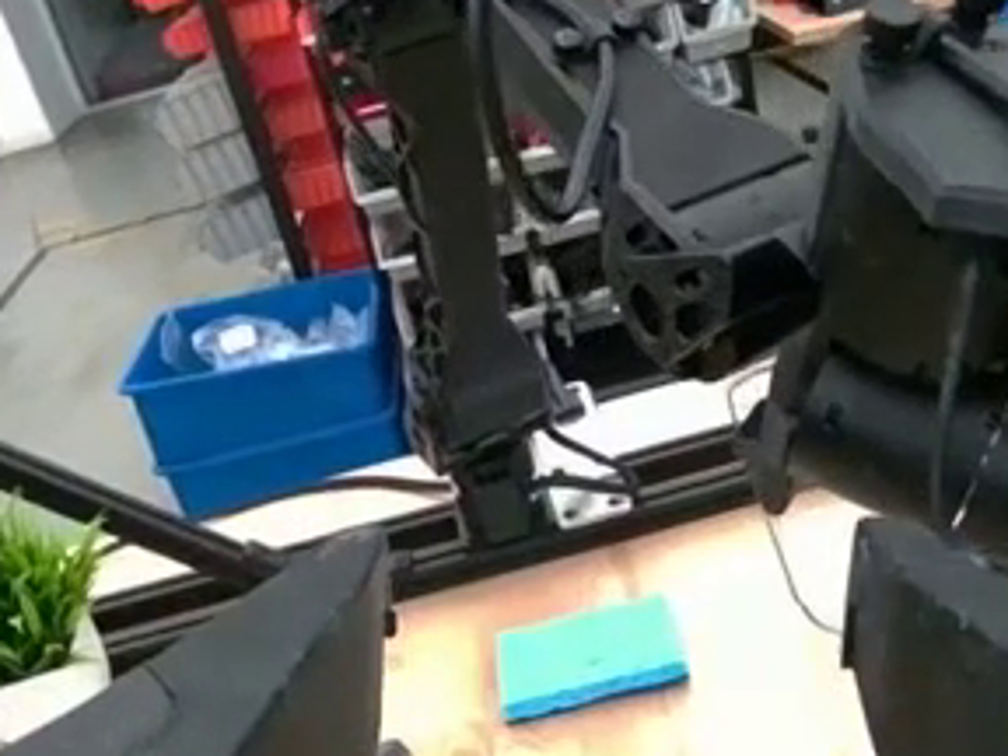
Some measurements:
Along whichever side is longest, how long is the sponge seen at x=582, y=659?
10.4 cm.
